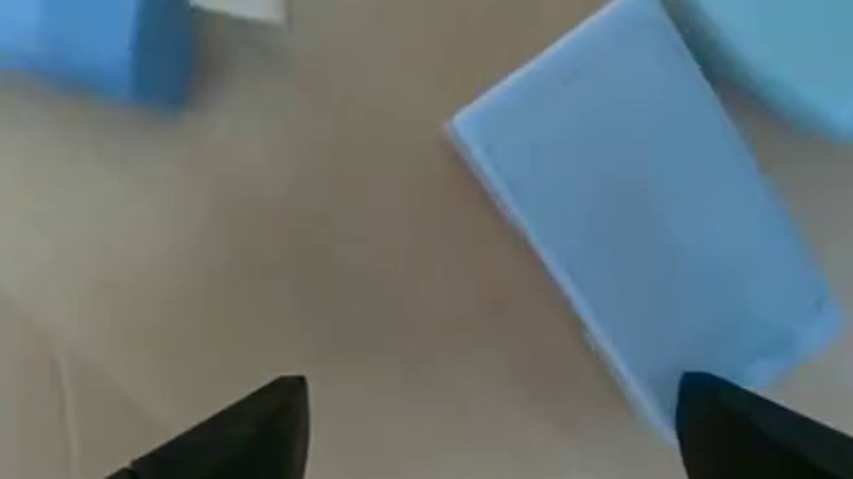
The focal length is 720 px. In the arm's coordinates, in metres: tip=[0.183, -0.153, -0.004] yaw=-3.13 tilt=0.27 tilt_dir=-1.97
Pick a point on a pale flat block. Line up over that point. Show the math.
Pale flat block: pixel (641, 201)
Spot straight below the gripper: (488, 387)
Error right in the picture ~ 0.020 m
Error up in the picture ~ 0.031 m
Picture right, in the arm's axes = (cos(yaw), sin(yaw)) = (cos(-3.13), sin(-3.13)) = (-1.000, -0.012)
Picture up, in the arm's axes = (-sin(yaw), cos(yaw)) = (0.012, -1.000)
Move = error right * picture right + error up * picture up = 0.020 * (-1.000, -0.012) + 0.031 * (0.012, -1.000) = (-0.020, -0.031) m
Target = tip + move = (0.183, -0.153) + (-0.020, -0.031) = (0.163, -0.184) m
Length of the move = sqrt((-0.020)**2 + (-0.031)**2) = 0.037 m
Lined up already (within 0.02 m)? 0.037 >= 0.02, so no
